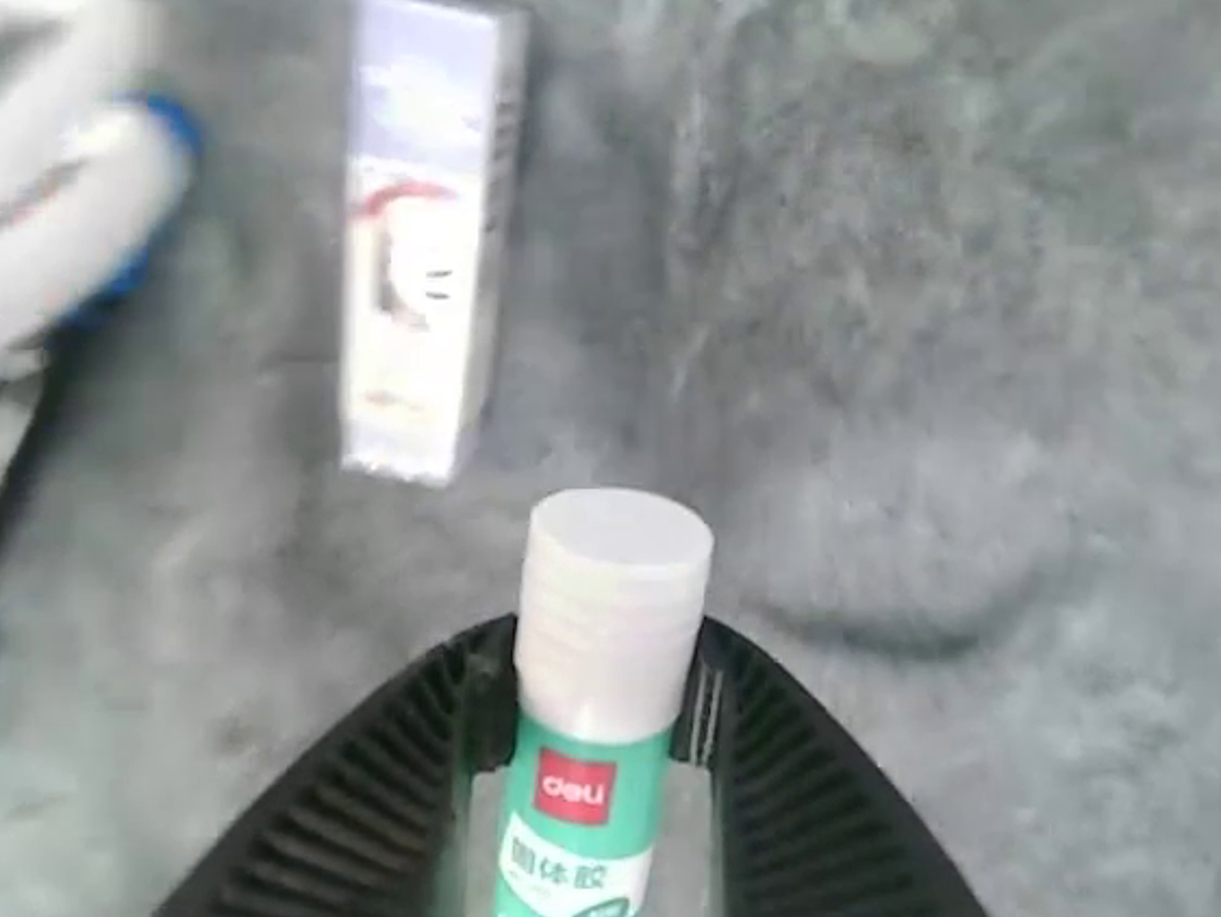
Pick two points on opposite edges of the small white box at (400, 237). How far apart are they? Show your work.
Physical span: about 2.0 cm
Endpoints: (344, 234), (500, 243)
Span in the image = sqrt((500 - 344)^2 + (243 - 234)^2) = 156 px
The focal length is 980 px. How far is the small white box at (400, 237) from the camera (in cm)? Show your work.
Distance = focal length * physical span / span in the image = 980 * 2.0 / 156 = 12.6 cm
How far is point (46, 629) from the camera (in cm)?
16.7
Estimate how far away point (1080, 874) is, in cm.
18.6
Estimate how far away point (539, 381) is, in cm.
14.5
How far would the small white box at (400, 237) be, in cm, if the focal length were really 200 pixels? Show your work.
Distance = focal length * physical span / span in the image = 200 * 2.0 / 156 = 2.6 cm
